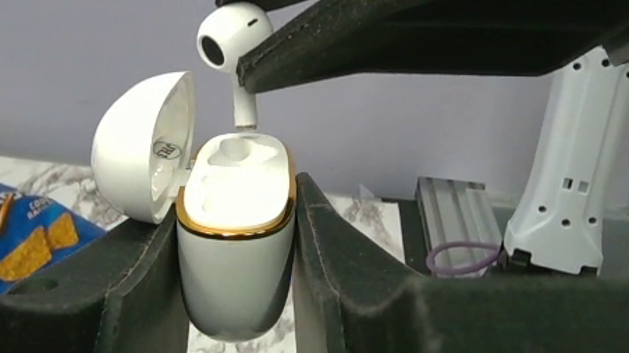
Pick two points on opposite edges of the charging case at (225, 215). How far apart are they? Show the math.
Physical size ≈ 5.1 cm
Opposite edges: (134, 86), (284, 298)
Size in pixels = √((284 − 134)² + (298 − 86)²) = 260 px
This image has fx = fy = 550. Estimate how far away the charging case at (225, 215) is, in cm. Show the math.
Depth = focal length × physical size ÷ size in pixels = 550 × 5.1 ÷ 260 = 10.8 cm
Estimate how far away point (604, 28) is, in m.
0.115
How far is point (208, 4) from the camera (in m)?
0.688
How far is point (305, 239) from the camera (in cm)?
9.7
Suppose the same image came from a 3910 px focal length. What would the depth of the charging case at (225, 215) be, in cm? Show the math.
Depth = focal length × physical size ÷ size in pixels = 3910 × 5.1 ÷ 260 = 76.7 cm
